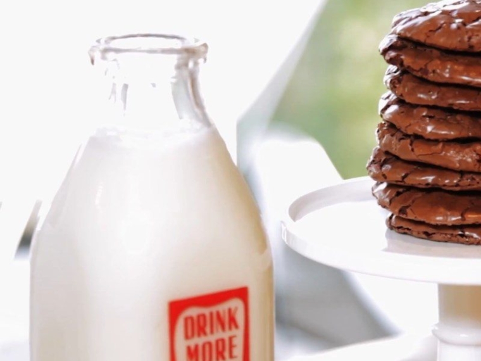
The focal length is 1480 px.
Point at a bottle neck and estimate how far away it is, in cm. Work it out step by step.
Location: (150, 90)
Endpoints: (95, 67), (204, 106)
Size in pixels = √((204 − 95)² + (106 − 67)²) = 116 px
Actual size ≈ 4.4 cm
Depth = focal length × actual size / size in pixels = 1480 × 4.4 / 116 = 56.1 cm
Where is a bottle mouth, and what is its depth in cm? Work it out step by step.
Location: (148, 47)
Endpoints: (90, 48), (207, 45)
Size in pixels = √((207 − 90)² + (48 − 45)²) = 117 px
Actual size ≈ 4.4 cm
Depth = focal length × actual size / size in pixels = 1480 × 4.4 / 117 = 55.7 cm
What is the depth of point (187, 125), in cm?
57.9
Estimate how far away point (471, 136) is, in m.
0.797
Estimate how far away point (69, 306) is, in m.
0.564
